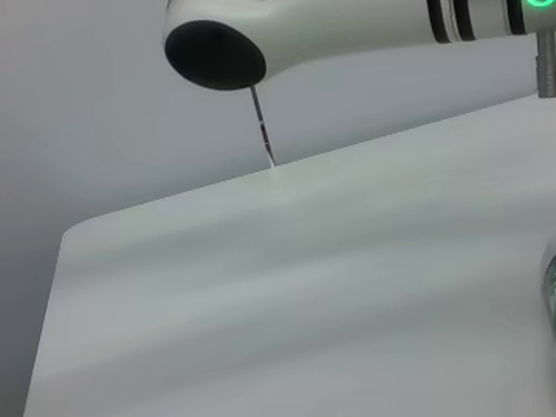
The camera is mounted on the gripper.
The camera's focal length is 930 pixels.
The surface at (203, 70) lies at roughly 48 cm from the camera.
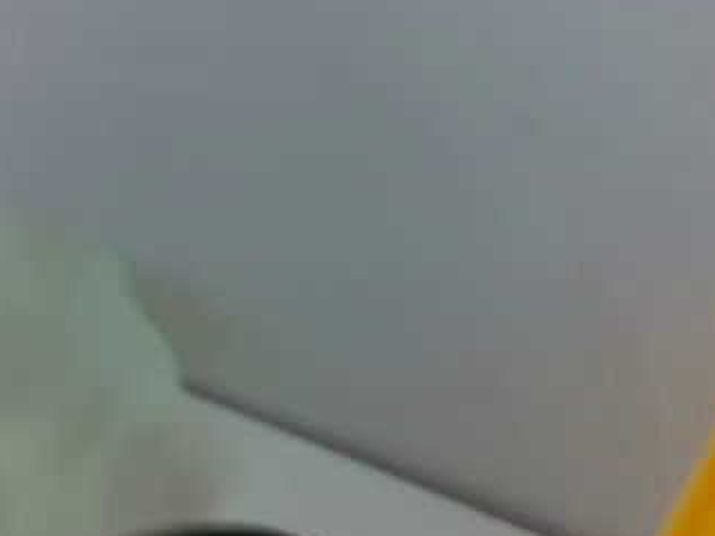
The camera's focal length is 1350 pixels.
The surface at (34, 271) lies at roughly 48 cm from the camera.
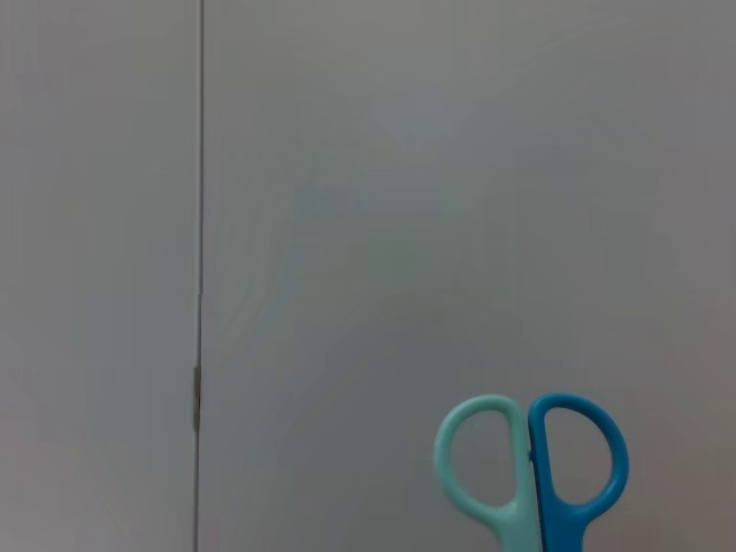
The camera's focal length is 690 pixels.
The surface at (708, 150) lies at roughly 33 cm from the camera.
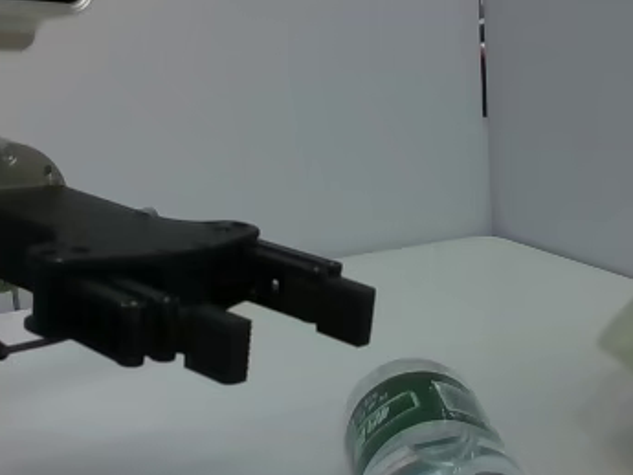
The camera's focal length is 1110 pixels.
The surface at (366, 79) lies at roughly 89 cm from the camera.
